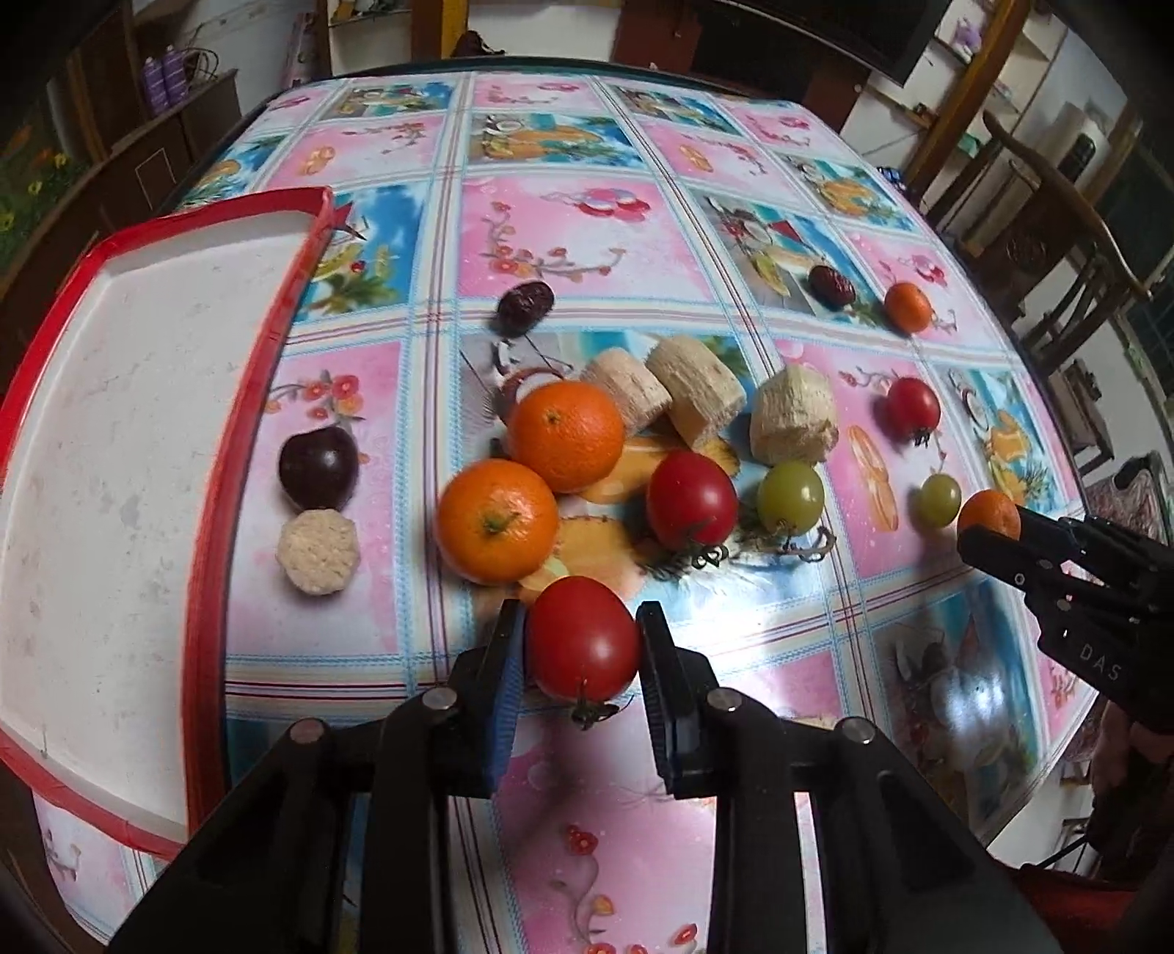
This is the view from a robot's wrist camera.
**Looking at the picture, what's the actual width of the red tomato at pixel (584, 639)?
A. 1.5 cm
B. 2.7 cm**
B

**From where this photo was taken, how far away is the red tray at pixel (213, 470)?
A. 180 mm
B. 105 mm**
B

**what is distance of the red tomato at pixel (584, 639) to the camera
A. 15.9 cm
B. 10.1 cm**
B

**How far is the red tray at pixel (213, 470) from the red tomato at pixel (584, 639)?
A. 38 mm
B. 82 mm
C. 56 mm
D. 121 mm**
D

